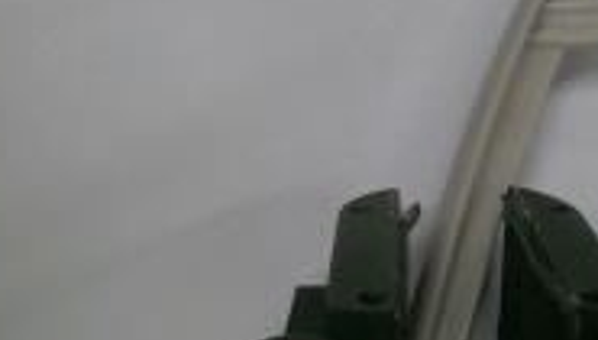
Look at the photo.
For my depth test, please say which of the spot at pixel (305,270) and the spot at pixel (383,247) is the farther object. spot at pixel (305,270)
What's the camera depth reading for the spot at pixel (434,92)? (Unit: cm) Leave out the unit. 12
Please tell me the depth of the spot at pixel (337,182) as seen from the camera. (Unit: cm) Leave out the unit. 12
